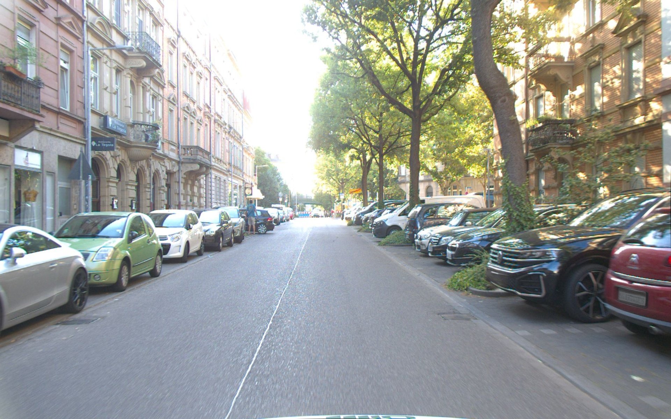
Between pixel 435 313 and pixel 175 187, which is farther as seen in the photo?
pixel 175 187

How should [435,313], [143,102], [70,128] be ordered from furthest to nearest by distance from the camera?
[143,102], [70,128], [435,313]

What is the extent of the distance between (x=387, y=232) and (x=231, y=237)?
675cm

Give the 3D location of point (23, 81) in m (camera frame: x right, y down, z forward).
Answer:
(-8.69, -3.26, 15.45)

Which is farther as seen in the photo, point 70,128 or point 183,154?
point 183,154

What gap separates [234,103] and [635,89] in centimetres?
4511

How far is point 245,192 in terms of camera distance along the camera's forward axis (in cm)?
6596

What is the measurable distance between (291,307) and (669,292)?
5.16 metres

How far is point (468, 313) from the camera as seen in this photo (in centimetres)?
844

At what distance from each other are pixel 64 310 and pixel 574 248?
731 centimetres

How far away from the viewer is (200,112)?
4278 centimetres

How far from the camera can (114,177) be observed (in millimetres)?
24915

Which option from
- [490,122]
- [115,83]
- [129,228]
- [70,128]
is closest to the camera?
[129,228]

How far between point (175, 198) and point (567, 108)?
76.6ft

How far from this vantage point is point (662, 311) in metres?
5.54

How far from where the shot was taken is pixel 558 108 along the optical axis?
1015 inches

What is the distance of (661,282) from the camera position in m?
5.61

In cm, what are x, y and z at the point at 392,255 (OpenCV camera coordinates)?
(169, 153, 1845)

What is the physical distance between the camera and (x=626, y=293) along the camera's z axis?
19.5ft

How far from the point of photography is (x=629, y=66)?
65.8 feet

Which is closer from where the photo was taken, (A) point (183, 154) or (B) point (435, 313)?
(B) point (435, 313)

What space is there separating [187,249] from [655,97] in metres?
15.5

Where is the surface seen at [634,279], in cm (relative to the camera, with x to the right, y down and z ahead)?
(312, 75, 600)
